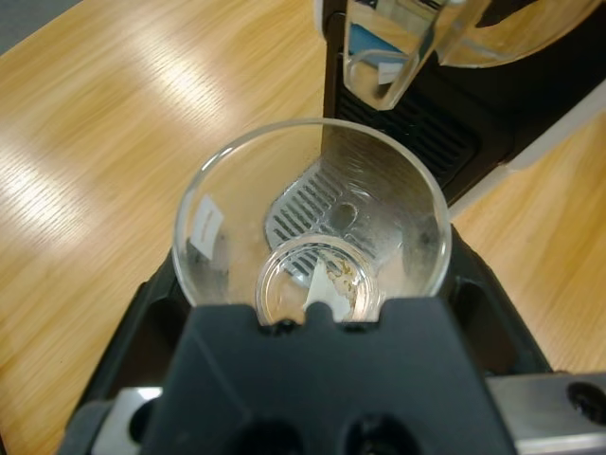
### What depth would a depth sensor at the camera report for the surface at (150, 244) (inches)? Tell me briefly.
Roughly 8 inches.

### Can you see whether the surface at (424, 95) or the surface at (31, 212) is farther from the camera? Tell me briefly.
It's the surface at (31, 212).

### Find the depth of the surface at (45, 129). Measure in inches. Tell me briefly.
Roughly 9 inches.

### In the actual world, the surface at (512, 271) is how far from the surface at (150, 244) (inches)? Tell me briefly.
Close to 11 inches.

